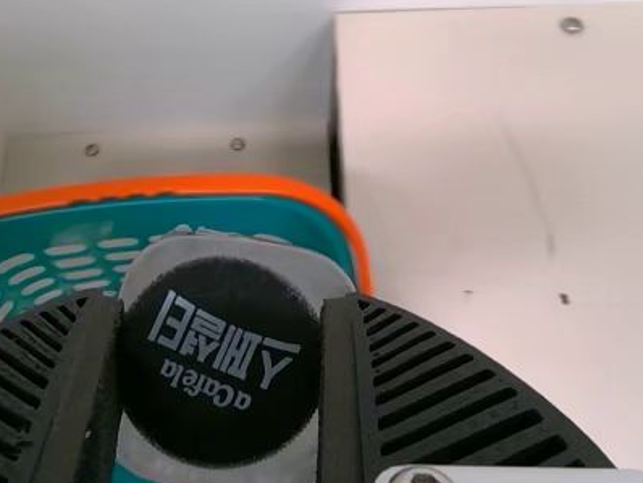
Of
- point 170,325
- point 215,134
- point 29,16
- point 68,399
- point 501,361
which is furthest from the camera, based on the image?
point 215,134

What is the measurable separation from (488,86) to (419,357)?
1.243ft

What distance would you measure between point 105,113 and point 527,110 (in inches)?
13.81

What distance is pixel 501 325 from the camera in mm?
386

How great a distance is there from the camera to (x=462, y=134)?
0.432 metres

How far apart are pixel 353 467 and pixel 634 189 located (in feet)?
1.308

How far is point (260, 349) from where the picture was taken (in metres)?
0.115

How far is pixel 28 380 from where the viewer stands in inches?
3.63

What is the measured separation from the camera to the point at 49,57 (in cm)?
48.1

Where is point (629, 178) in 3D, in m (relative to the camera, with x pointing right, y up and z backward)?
(0.198, 0.041, -0.425)

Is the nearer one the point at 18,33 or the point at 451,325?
the point at 451,325

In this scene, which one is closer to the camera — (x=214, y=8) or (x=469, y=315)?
(x=469, y=315)

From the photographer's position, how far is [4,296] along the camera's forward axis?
0.402m

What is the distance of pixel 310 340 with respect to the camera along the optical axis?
0.117 m

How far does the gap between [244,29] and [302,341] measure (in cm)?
40.0

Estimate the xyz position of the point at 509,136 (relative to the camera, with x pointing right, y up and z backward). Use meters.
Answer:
(0.125, 0.070, -0.434)

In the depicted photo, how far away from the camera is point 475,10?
0.471 meters

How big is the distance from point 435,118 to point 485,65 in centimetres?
5.8

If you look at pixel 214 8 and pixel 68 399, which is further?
pixel 214 8

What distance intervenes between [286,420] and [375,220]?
29.9 centimetres

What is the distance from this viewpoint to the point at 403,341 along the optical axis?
10.8 centimetres

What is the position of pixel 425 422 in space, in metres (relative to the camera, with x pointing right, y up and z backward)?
(0.014, -0.025, -0.088)

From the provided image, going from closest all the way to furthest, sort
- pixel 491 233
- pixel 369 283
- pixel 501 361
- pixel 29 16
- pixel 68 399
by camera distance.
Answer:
pixel 68 399 < pixel 369 283 < pixel 501 361 < pixel 491 233 < pixel 29 16
